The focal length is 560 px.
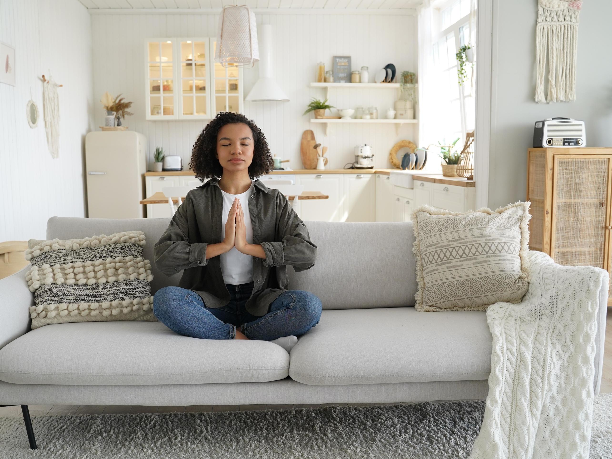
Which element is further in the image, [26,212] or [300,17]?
[300,17]

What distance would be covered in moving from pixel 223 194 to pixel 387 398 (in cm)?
97

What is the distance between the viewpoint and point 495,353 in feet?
5.60

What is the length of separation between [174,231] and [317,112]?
4.76 meters

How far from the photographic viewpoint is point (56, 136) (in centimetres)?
514

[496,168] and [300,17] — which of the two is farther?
[300,17]

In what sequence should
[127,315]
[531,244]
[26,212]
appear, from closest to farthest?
1. [127,315]
2. [531,244]
3. [26,212]

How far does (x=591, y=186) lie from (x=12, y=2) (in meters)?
4.42

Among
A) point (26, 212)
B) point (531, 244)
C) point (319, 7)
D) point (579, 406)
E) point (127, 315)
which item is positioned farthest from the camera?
point (319, 7)

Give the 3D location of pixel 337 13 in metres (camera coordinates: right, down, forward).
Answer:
(0.37, -2.54, 6.53)

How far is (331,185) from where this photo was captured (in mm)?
6356

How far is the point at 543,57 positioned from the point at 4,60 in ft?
12.6

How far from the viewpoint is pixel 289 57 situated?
21.6 ft

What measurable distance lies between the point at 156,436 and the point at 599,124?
133 inches

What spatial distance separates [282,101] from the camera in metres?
6.60

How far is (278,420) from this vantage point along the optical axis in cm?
202

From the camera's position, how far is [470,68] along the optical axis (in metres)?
5.08

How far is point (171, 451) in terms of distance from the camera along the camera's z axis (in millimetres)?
1807

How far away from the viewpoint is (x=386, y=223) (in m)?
2.37

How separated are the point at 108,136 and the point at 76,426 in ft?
14.6

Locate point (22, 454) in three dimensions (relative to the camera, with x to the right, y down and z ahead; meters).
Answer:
(-0.92, 0.73, 1.77)

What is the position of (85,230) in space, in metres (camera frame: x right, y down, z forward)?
(-0.92, 0.01, 2.29)

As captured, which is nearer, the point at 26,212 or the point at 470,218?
the point at 470,218
